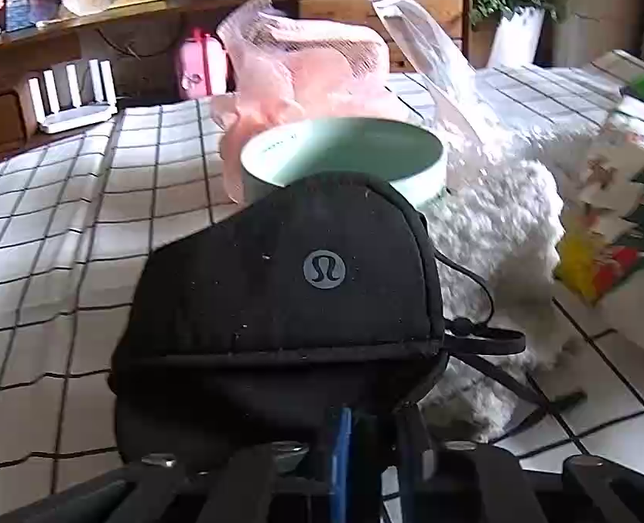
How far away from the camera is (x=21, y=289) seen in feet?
0.98

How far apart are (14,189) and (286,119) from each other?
255mm

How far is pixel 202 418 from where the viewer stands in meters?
0.14

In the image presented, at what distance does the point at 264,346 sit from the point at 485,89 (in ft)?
1.60

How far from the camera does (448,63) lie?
42.0 cm

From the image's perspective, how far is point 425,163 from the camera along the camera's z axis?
0.24 meters

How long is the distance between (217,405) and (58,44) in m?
1.72

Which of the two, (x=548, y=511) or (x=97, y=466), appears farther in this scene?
(x=97, y=466)

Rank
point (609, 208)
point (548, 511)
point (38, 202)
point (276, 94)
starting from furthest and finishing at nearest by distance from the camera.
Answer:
point (38, 202) → point (276, 94) → point (609, 208) → point (548, 511)

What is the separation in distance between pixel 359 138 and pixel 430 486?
0.20 metres

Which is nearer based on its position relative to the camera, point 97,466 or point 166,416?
point 166,416

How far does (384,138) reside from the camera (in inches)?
10.35

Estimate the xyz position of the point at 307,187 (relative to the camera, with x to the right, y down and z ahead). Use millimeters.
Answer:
(-4, -21, 161)

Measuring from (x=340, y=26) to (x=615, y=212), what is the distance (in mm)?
184

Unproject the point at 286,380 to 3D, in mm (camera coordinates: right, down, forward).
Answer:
(-9, 29, 142)

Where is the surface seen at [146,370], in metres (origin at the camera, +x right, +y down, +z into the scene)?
(-0.047, 0.028, 0.147)

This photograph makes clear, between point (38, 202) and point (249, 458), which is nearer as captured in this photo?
point (249, 458)

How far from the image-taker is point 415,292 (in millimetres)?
148

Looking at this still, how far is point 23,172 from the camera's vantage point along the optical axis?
446 millimetres

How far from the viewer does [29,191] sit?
0.41 meters

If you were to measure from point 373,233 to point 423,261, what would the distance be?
1.5 centimetres

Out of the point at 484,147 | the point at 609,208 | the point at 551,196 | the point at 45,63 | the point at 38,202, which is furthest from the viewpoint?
the point at 45,63

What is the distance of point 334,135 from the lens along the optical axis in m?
0.27
